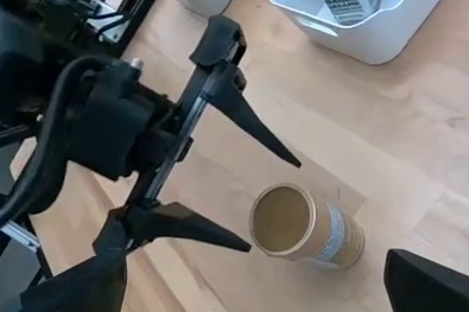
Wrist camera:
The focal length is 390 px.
<question>Where does the tub near <295, 223> sit, left or right, with respect to the gripper? Reply in plain English.</question>
<answer>For the tub near <295, 223>, it's right.</answer>
<question>would 30 centimetres of forward travel leave the gripper short of the tub near <295, 223>
True or false?</question>
<answer>false</answer>
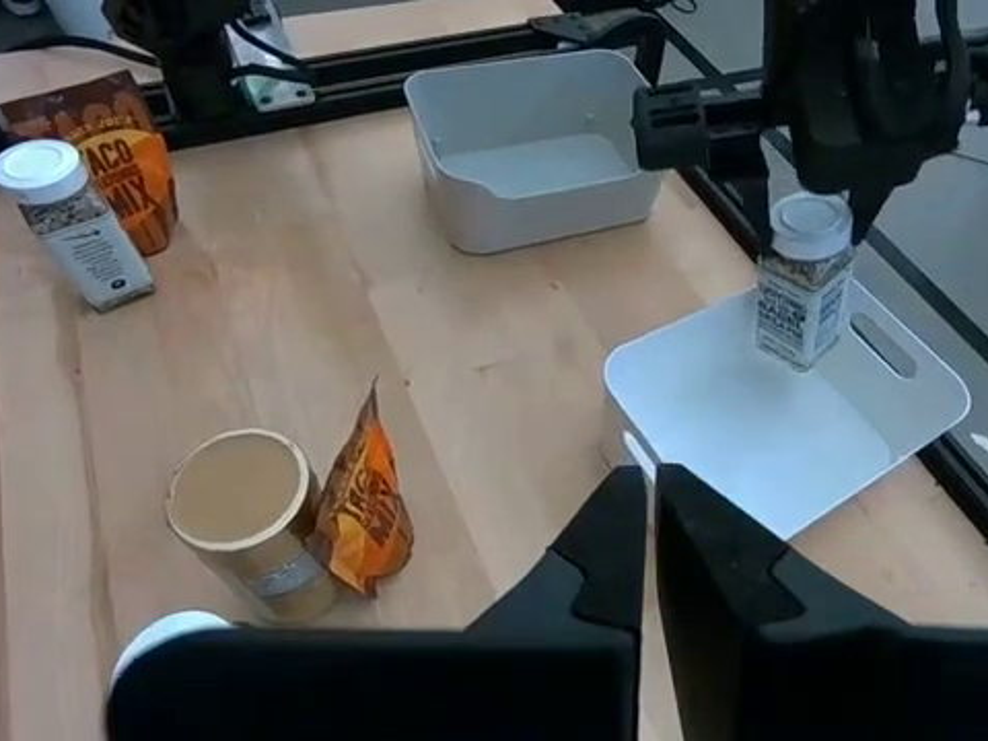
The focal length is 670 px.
<question>Where does the white-capped jar sit, left or right, with respect to the gripper? Reply in plain English.</question>
<answer>For the white-capped jar, it's right.</answer>
<question>would 10 centimetres of forward travel leave the gripper short of the white-capped jar
True or false?</question>
<answer>true</answer>
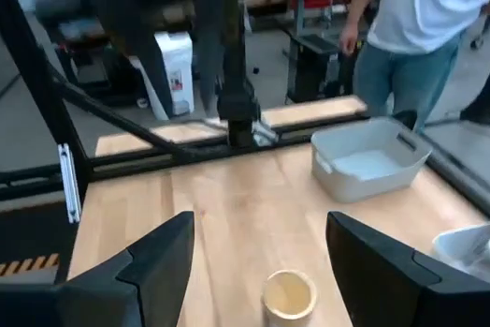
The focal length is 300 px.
<question>Where does the tub near <289, 300> sit, left or right, with respect to the gripper? Reply in plain English.</question>
<answer>For the tub near <289, 300>, it's right.</answer>
<question>would 10 centimetres of forward travel leave the gripper short of the tub near <289, 300>
True or false?</question>
<answer>true</answer>
